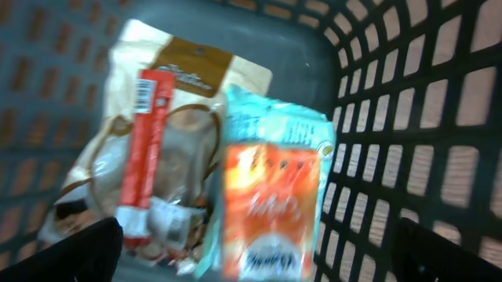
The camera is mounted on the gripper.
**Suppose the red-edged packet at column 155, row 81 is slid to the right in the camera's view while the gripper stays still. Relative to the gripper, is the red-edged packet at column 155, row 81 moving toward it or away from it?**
Toward it

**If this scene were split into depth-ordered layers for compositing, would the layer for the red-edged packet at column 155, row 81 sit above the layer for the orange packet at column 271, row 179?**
No

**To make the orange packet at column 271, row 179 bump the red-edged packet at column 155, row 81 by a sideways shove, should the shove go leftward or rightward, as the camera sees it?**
Leftward

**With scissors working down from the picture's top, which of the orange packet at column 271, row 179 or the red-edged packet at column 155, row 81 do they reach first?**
The red-edged packet

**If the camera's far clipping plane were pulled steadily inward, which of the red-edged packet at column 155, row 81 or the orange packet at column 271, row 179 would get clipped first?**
The red-edged packet

